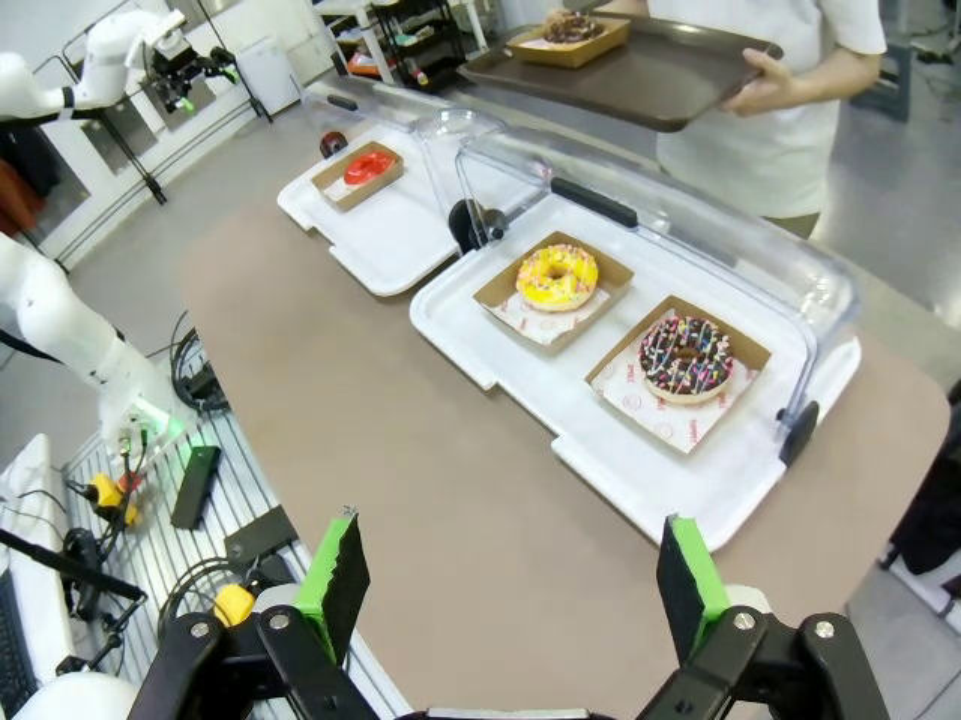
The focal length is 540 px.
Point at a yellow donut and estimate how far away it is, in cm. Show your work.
Location: (559, 276)
Edges: (518, 278), (596, 278)
Apparent span = 596 - 518 = 78 px
Actual span: about 9.0 cm
Distance from the camera = focal length * actual span / apparent span = 540 * 9.0 / 78 = 62.3 cm
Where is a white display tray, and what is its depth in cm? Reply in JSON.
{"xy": [715, 486], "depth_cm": 44.7}
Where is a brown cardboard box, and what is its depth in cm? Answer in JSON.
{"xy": [572, 56], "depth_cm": 62.2}
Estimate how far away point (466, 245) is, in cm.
69.1
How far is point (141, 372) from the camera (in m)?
0.86
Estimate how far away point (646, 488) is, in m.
0.47
